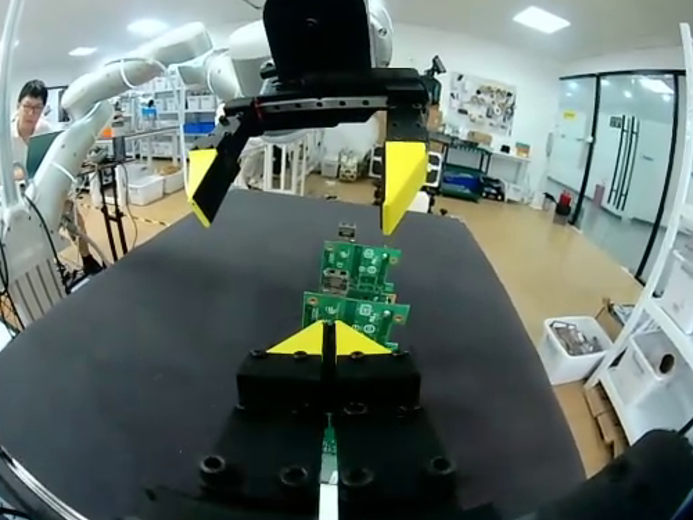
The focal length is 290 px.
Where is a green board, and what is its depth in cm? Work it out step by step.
Pixel: (373, 318)
Edge pixels: (304, 312), (393, 325)
Size in the image = sqrt((393 - 304)^2 + (325 - 312)^2) = 90 px
True size: about 5.7 cm
Depth = focal length * true size / size in the image = 290 * 5.7 / 90 = 18.4 cm
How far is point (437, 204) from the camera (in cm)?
345.5
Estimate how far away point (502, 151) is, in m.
4.022
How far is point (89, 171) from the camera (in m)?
1.018
